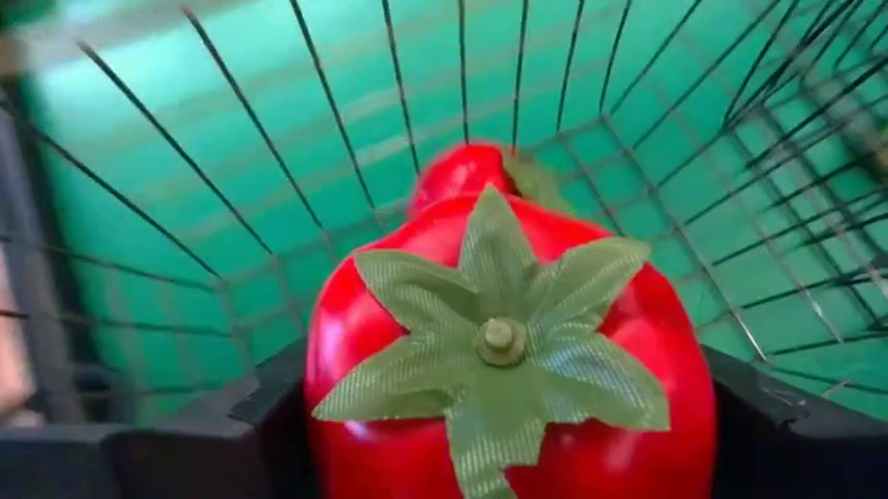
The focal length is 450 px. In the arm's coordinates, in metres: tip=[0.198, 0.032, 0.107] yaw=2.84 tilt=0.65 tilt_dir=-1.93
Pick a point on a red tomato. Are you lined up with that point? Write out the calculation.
Red tomato: at (507, 352)
Where the gripper would land, going straight down: (489, 332)
Gap right in the picture ~ -0.003 m
Gap up in the picture ~ -0.009 m
Picture right, in the arm's axes = (cos(yaw), sin(yaw)) = (cos(2.84), sin(2.84)) = (-0.955, 0.297)
Picture up, in the arm's axes = (-sin(yaw), cos(yaw)) = (-0.297, -0.955)
Move = gap right * picture right + gap up * picture up = -0.003 * (-0.955, 0.297) + (-0.009) * (-0.297, -0.955) = (0.006, 0.008) m
Goal = tip + move = (0.198, 0.032) + (0.006, 0.008) = (0.204, 0.040) m
Length of the move = sqrt(0.006**2 + 0.008**2) = 0.010 m
Lined up (within 0.02 m)? 0.010 < 0.02, so yes
